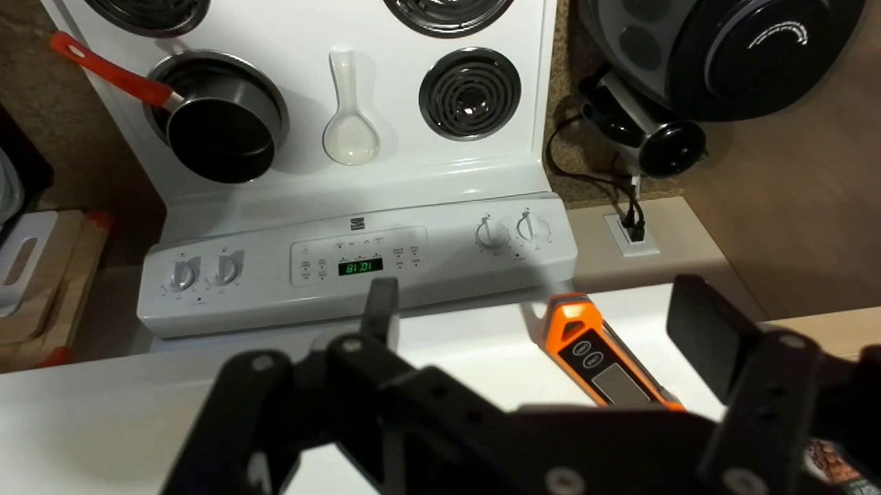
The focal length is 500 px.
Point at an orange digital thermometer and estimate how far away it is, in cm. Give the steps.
Position in the image: (586, 348)
Opposite edges: (580, 386), (626, 347)
Size in pixels = √((626 − 580)² + (386 − 347)²) = 60 px
True size ≈ 3.9 cm
Depth = focal length × true size / size in pixels = 500 × 3.9 / 60 = 32.5 cm
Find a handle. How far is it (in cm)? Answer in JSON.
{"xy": [148, 90], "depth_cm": 72.3}
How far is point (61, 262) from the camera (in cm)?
85.5
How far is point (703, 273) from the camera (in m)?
0.953
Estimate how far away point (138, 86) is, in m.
0.715
